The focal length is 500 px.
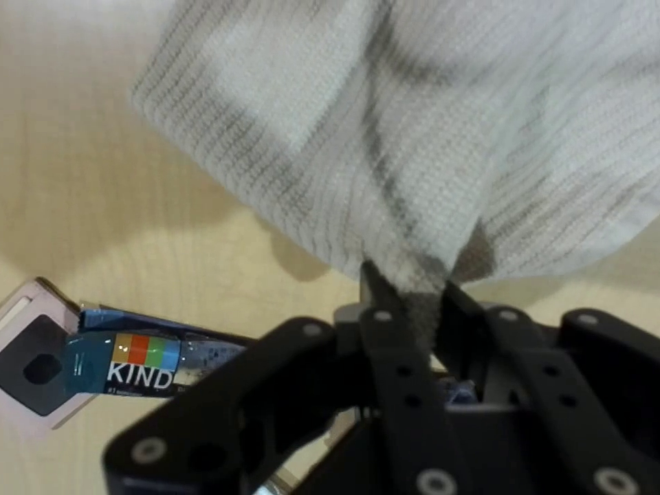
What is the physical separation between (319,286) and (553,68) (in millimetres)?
161

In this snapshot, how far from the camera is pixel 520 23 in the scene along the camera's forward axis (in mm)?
143

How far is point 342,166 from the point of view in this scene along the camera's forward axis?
0.16 m

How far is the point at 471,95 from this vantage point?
14.7cm

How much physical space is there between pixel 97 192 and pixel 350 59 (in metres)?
0.18

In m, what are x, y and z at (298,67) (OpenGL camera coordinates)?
(-0.010, 0.056, -0.156)

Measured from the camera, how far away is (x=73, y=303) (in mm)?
307

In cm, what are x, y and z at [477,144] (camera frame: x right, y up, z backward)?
(4.3, 3.0, -14.9)

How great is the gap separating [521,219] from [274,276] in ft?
0.49

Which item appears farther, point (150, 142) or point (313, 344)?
point (150, 142)

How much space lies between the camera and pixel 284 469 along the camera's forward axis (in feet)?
0.36

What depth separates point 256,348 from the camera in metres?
0.11

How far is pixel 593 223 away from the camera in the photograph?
0.16 m

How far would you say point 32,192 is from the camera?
0.906 feet

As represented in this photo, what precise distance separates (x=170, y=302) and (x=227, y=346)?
4.3cm

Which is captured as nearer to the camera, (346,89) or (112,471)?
(112,471)

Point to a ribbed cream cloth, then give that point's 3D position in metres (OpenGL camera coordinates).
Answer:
(435, 124), at (0.031, 0.036, -0.148)

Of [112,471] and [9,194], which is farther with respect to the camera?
[9,194]
